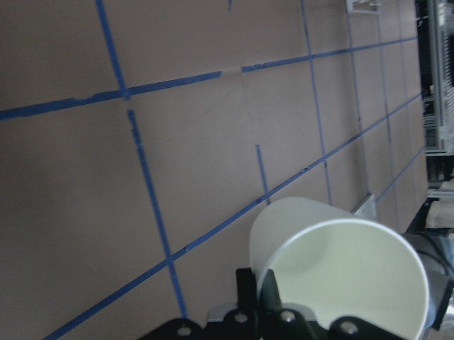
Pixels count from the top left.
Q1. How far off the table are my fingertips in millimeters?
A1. roughly 289 millimetres

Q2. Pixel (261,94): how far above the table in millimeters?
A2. roughly 0 millimetres

